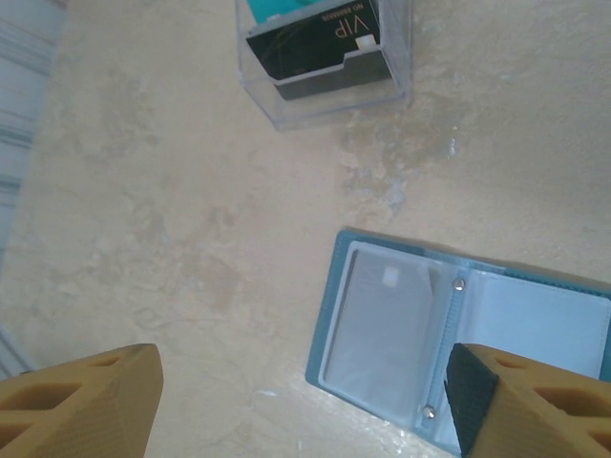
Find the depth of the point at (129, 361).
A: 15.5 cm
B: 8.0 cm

B

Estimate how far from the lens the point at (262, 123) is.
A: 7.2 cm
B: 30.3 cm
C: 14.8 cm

B

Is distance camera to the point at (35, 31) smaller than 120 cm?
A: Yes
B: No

A

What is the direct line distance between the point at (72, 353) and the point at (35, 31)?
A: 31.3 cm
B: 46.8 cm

B

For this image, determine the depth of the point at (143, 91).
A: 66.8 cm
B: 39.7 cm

B

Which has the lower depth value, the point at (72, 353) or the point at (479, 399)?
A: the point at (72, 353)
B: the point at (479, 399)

B

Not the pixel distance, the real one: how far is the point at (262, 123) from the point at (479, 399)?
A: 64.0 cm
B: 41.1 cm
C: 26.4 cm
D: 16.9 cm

C

